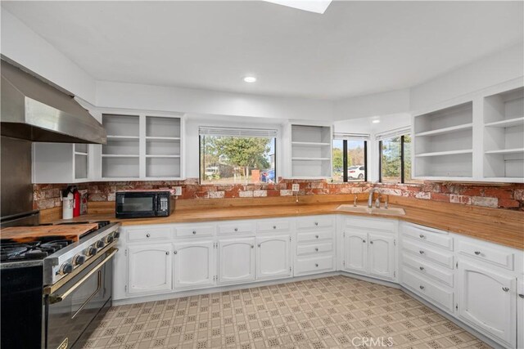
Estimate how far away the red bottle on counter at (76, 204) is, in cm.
259.4
